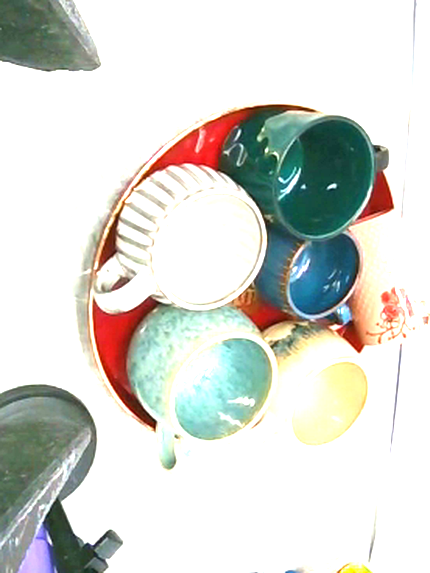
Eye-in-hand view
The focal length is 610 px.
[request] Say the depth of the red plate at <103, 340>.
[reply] 47.4cm.
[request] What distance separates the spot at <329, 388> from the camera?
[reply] 53.8cm.
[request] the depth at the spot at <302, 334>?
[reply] 51.6cm.
